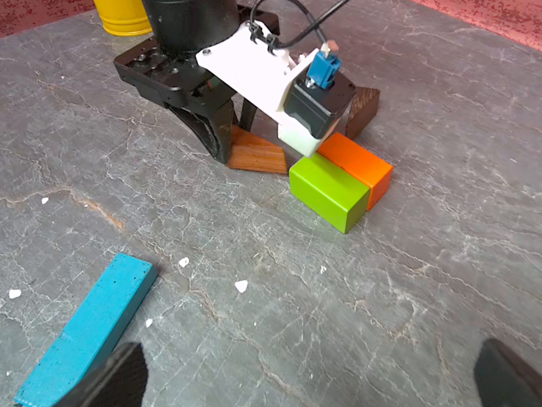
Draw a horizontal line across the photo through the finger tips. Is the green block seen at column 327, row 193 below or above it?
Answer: In the photo, the green block seen at column 327, row 193 is above the finger tips.
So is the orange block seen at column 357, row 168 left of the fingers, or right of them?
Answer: Hmm, right.
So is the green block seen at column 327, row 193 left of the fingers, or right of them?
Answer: Hmm, right.
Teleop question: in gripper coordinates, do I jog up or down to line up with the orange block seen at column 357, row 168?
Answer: Go down.
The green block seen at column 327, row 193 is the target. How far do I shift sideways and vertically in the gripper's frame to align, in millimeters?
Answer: It's 14 millimeters right and 45 millimeters down in the gripper's frame.
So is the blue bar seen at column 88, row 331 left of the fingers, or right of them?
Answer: Hmm, left.
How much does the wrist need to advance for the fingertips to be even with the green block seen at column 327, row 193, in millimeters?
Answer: 166 millimeters along the approach axis.
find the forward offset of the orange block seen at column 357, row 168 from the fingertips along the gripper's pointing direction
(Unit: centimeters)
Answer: Approximately 18.8 centimeters.
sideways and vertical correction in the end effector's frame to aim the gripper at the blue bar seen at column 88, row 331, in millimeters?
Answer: The sideways and vertical offset from the gripper's axis to the blue bar seen at column 88, row 331 is 135 millimeters left and 89 millimeters down.
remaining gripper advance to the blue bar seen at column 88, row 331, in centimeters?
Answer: Approximately 8.4 centimeters.
